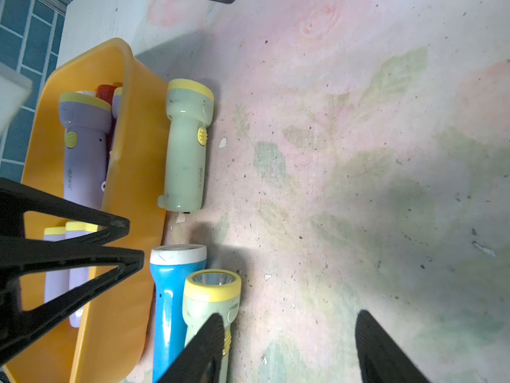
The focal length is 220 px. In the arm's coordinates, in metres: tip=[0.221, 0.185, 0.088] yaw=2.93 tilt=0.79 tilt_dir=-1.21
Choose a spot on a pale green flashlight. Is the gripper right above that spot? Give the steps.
Pale green flashlight: at (213, 288)
Spot straight below the gripper: (336, 286)
Error right in the picture ~ -0.084 m
Error up in the picture ~ -0.003 m
Picture right, in the arm's axes = (cos(yaw), sin(yaw)) = (cos(2.93), sin(2.93)) = (-0.978, 0.210)
Picture up, in the arm's axes = (-sin(yaw), cos(yaw)) = (-0.210, -0.978)
Move = error right * picture right + error up * picture up = -0.084 * (-0.978, 0.210) + (-0.003) * (-0.210, -0.978) = (0.083, -0.015) m
New position = tip + move = (0.221, 0.185) + (0.083, -0.015) = (0.304, 0.170) m
Length of the move = sqrt(0.083**2 + (-0.015)**2) = 0.084 m
Lined up (within 0.02 m)? 0.084 >= 0.02, so no
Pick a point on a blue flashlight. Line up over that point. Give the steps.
Blue flashlight: at (176, 260)
Spot straight below the gripper: (336, 286)
Error right in the picture ~ -0.126 m
Error up in the picture ~ 0.014 m
Picture right, in the arm's axes = (cos(yaw), sin(yaw)) = (cos(2.93), sin(2.93)) = (-0.978, 0.210)
Picture up, in the arm's axes = (-sin(yaw), cos(yaw)) = (-0.210, -0.978)
Move = error right * picture right + error up * picture up = -0.126 * (-0.978, 0.210) + 0.014 * (-0.210, -0.978) = (0.120, -0.040) m
New position = tip + move = (0.221, 0.185) + (0.120, -0.040) = (0.341, 0.145) m
Length of the move = sqrt(0.120**2 + (-0.040)**2) = 0.126 m
Lined up before moving (within 0.02 m)? 0.126 >= 0.02, so no
